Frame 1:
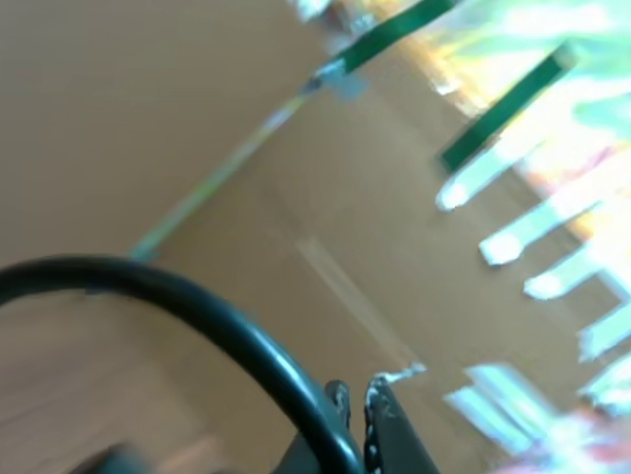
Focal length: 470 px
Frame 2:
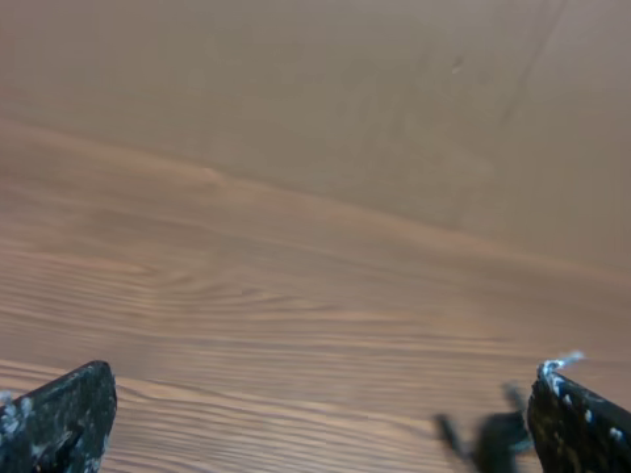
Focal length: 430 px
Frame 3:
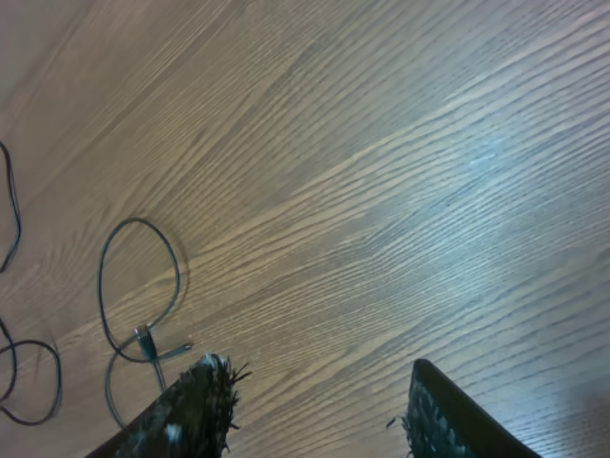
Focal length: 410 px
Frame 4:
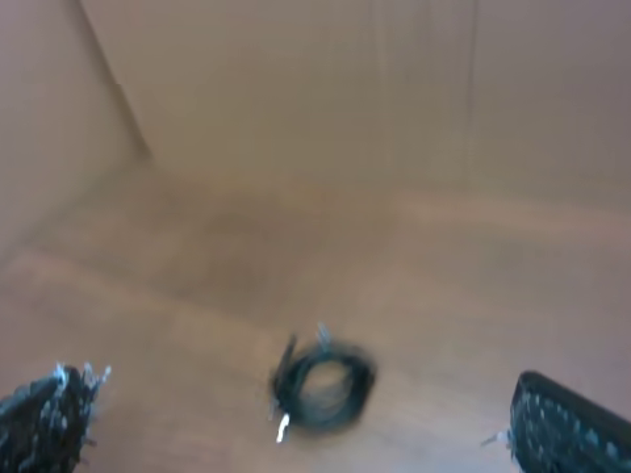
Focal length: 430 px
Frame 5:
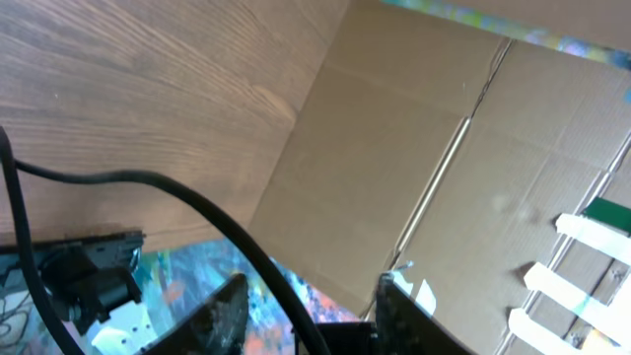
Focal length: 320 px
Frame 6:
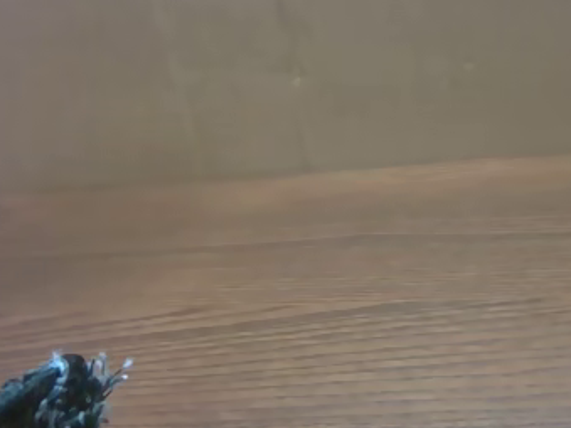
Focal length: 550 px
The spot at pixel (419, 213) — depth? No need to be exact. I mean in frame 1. About 36 inches.
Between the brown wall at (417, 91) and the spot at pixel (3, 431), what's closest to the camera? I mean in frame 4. The spot at pixel (3, 431).
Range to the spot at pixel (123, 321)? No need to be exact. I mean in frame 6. About 18 inches.
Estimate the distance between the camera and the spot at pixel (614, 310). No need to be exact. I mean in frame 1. About 32 inches.
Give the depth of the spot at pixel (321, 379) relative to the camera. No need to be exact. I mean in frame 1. About 39 inches.
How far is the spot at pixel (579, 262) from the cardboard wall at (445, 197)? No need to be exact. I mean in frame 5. About 12 inches.
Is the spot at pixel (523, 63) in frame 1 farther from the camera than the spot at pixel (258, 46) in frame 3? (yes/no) Yes.
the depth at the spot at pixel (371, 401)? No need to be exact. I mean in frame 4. About 20 inches.
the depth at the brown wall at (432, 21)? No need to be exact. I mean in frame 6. About 22 inches.
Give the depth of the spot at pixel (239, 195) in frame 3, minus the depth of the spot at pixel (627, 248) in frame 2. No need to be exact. -10 inches.
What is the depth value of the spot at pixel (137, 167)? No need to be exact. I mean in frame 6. About 29 inches.
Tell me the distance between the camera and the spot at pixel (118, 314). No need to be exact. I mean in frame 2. About 13 inches.
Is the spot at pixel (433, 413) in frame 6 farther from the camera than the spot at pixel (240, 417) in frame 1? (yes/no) No.
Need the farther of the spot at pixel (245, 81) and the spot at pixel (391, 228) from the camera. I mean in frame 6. The spot at pixel (245, 81).
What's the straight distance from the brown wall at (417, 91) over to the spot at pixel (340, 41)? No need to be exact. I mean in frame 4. About 6 inches.
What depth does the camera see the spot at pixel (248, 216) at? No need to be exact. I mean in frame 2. About 20 inches.
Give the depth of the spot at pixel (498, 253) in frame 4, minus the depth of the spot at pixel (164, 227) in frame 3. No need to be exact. 5 inches.
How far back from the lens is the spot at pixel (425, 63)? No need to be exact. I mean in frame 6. About 22 inches.
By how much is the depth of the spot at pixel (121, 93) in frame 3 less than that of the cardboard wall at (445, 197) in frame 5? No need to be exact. 11 inches.
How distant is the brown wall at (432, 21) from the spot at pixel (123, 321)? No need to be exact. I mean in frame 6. About 16 inches.
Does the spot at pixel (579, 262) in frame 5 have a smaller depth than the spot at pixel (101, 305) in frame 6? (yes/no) No.
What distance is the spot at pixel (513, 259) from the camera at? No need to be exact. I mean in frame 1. About 34 inches.
